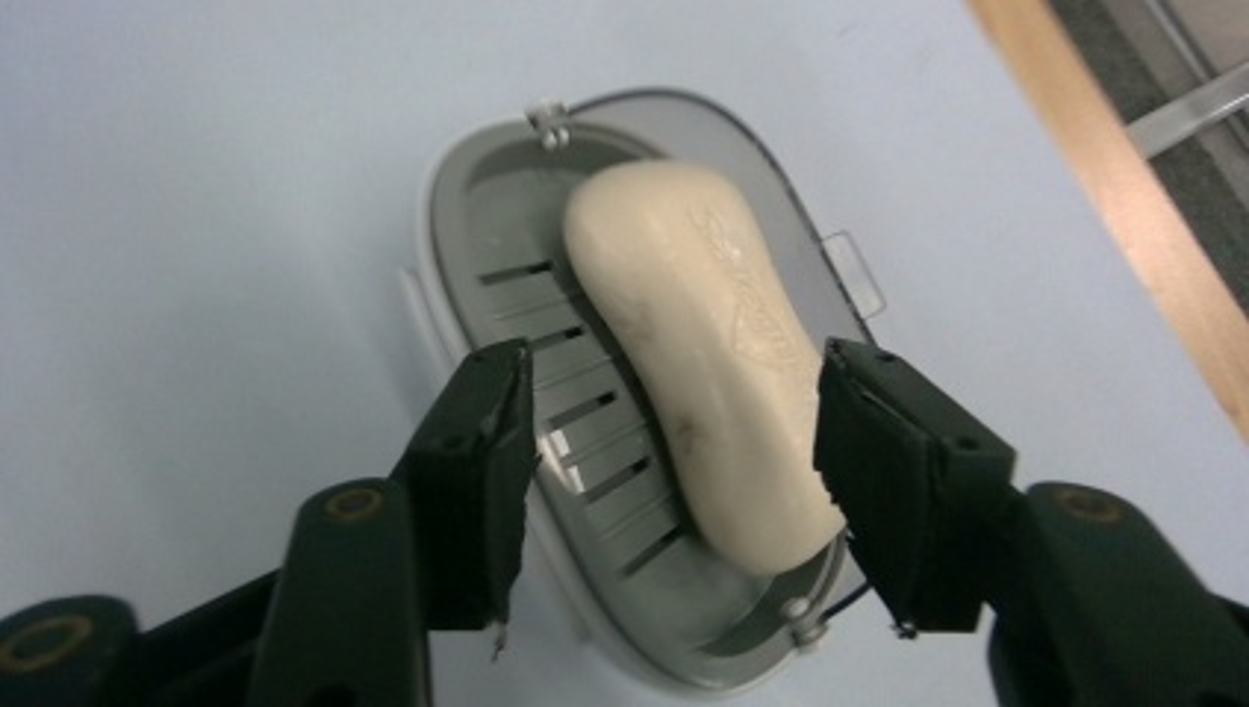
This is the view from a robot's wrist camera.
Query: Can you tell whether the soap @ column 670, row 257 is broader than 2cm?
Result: Yep.
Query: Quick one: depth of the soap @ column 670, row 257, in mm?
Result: 143
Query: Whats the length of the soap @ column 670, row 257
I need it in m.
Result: 0.097
